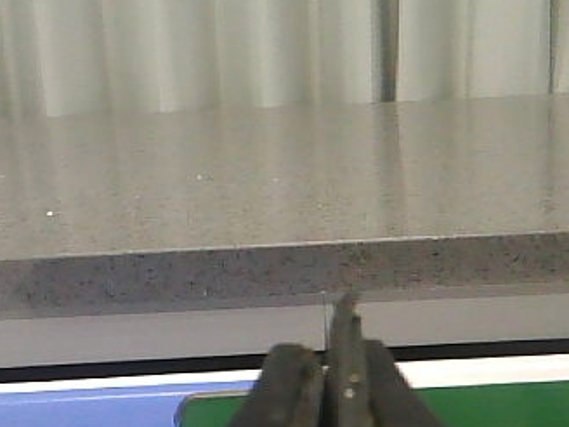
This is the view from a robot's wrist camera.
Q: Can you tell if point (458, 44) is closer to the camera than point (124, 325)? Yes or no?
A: No.
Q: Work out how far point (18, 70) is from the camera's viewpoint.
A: 124.8 cm.
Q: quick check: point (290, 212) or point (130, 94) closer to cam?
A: Point (290, 212).
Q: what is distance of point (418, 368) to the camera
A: 62.1 cm.
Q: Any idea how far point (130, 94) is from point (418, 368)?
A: 78.1 cm.
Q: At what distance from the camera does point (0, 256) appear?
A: 62.1 cm.
